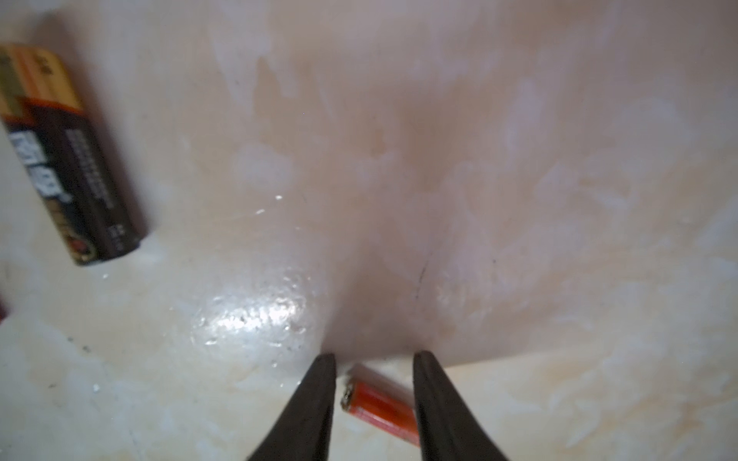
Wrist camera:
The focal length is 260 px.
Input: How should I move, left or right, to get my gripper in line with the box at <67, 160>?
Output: left
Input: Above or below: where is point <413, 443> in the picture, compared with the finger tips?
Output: below
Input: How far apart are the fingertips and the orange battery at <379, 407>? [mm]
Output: 14 millimeters
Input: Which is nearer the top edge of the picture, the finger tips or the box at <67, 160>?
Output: the box at <67, 160>
